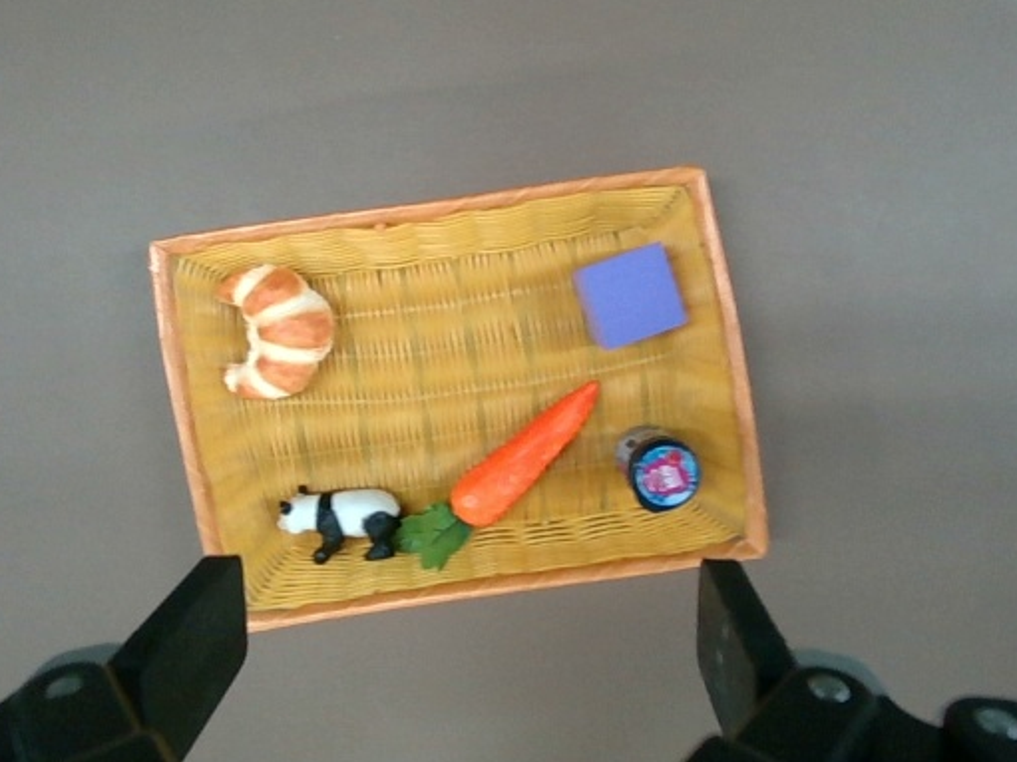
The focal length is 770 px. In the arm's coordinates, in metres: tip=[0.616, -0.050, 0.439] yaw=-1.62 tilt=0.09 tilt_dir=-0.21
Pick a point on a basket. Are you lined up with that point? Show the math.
Basket: at (462, 333)
Going straight down, the gripper lands at: (499, 396)
Offset right in the image ~ -0.027 m
Offset up in the image ~ 0.050 m
Image right, in the arm's axes = (cos(yaw), sin(yaw)) = (cos(-1.62), sin(-1.62)) = (-0.049, -0.999)
Image up, in the arm's axes = (-sin(yaw), cos(yaw)) = (0.999, -0.049)
Move = offset right * image right + offset up * image up = -0.027 * (-0.049, -0.999) + 0.050 * (0.999, -0.049) = (0.051, 0.025) m
New position = tip + move = (0.616, -0.050) + (0.051, 0.025) = (0.667, -0.025) m
Length of the move = sqrt(0.051**2 + 0.025**2) = 0.057 m
Lined up (within 0.02 m)? 0.057 >= 0.02, so no
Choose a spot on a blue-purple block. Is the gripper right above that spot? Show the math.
Blue-purple block: at (629, 295)
Going straight down, the gripper lands at: (499, 396)
Offset right in the image ~ 0.093 m
Offset up in the image ~ 0.075 m
Image right, in the arm's axes = (cos(yaw), sin(yaw)) = (cos(-1.62), sin(-1.62)) = (-0.049, -0.999)
Image up, in the arm's axes = (-sin(yaw), cos(yaw)) = (0.999, -0.049)
Move = offset right * image right + offset up * image up = 0.093 * (-0.049, -0.999) + 0.075 * (0.999, -0.049) = (0.070, -0.097) m
New position = tip + move = (0.616, -0.050) + (0.070, -0.097) = (0.686, -0.147) m
Length of the move = sqrt(0.070**2 + (-0.097)**2) = 0.120 m
Lined up (within 0.02 m)? 0.120 >= 0.02, so no
